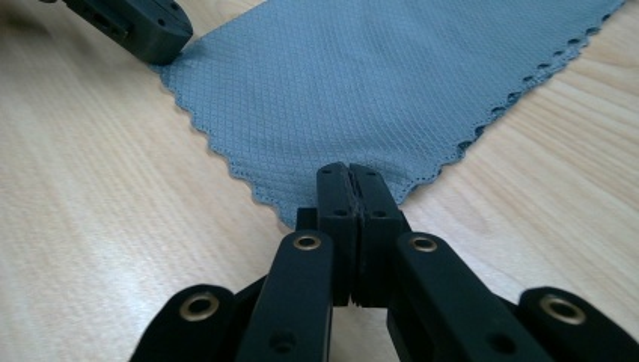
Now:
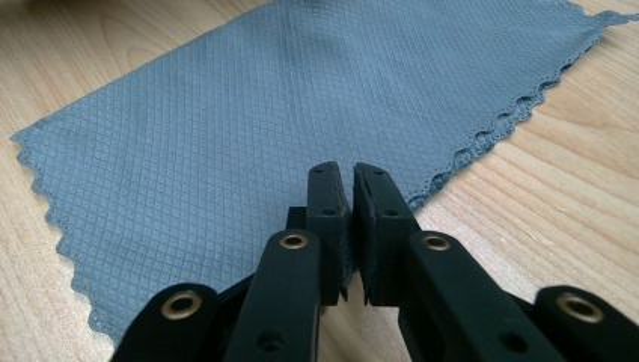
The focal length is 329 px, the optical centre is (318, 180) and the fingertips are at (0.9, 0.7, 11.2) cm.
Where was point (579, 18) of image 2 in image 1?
out of view
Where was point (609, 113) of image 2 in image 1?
[634, 57]
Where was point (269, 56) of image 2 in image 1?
[353, 5]
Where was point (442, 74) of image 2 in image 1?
[499, 24]
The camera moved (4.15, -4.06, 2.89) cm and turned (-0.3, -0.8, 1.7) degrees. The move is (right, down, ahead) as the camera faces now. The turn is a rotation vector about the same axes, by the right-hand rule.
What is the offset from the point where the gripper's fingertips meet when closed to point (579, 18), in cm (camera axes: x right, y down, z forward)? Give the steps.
In image 1: out of view, so can't triangulate
Depth ≈ 16.5 cm
Right of the camera = (x − centre x) × depth / focal length = (579 − 318) × 16.5 / 329 = 13.1 cm
Down from the camera = (y − centre y) × depth / focal length = (18 − 180) × 16.5 / 329 = -8.1 cm
Offset = (right, down, depth) − fingertips = (13.1, -8.1, 16.5) − (0.9, 0.7, 11.2) = (12.2, -8.8, 5.3) cm
Between the fingers? no
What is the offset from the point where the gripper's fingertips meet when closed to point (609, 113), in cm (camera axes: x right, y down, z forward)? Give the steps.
In image 1: (634, 57)
Lens distortion: small
Without the rotation = (634, 57) rotated by (0.3, 0.8, -1.7) degrees = (640, 44)
Disparity in y = 44 − 113 = -69 px
Pixels from centre = 44 − 180 = -136 px
Depth = (focal length × move down − pixels from centre × move ahead) / disparity = (329 × (-4.06) − (-136) × 2.89) / (-69) = (-1335.74 − (-393.04)) / (-69) = -942.7 / (-69) = 13.7 cm
Right of the camera = (x − centre x) × depth / focal length = (609 − 318) × 13.7 / 329 = 12.1 cm
Down from the camera = (y − centre y) × depth / focal length = (113 − 180) × 13.7 / 329 = -2.8 cm
Offset = (right, down, depth) − fingertips = (12.1, -2.8, 13.7) − (0.9, 0.7, 11.2) = (11.2, -3.5, 2.5) cm
Between the fingers? no
